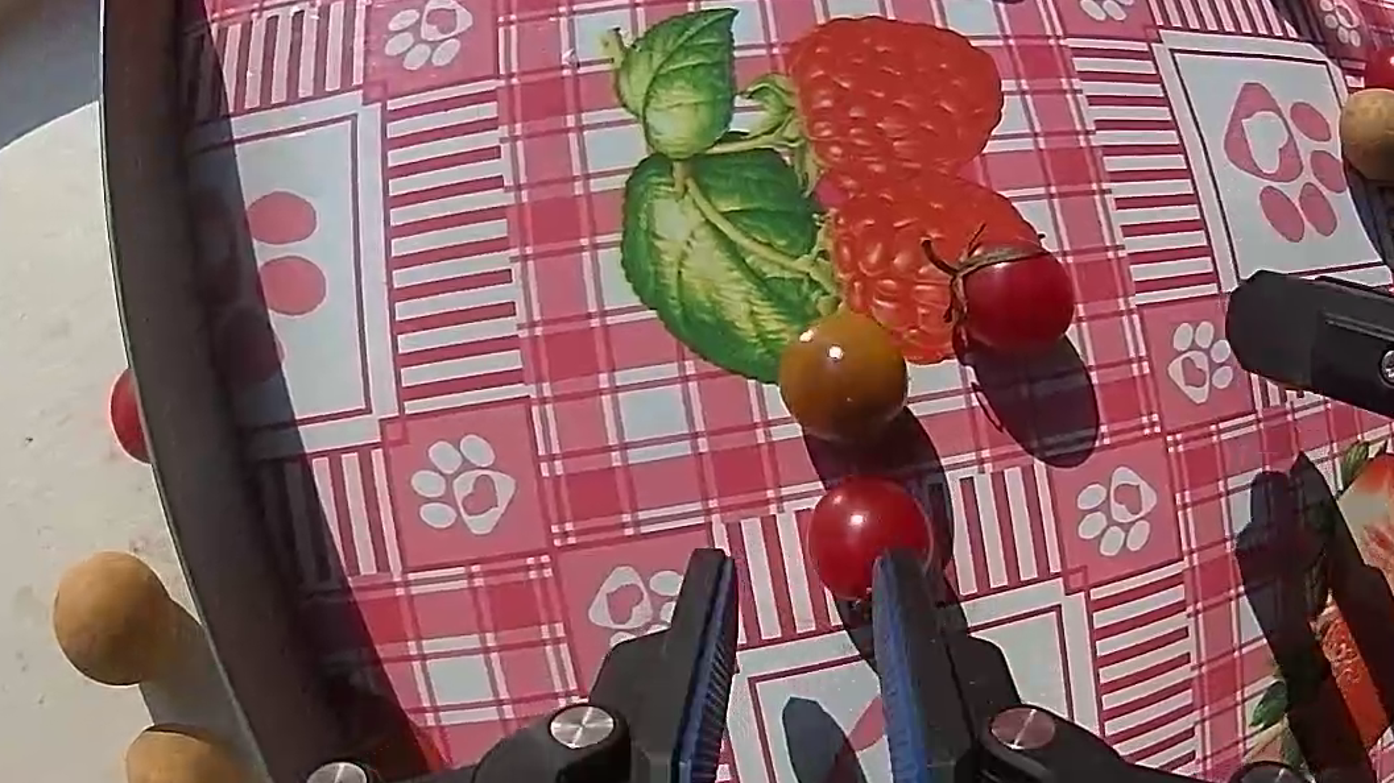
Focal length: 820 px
Prompt: If the left and right halves of the photo were swapped, would the stemmed red tomato at (x=1013, y=297) end up in the left half?
1. no
2. yes
Response: 2

Prompt: If the stemmed red tomato at (x=1013, y=297) were pushed directly away from the centre of the photo, which way would it move in the image, left or right?
1. left
2. right
Response: 2

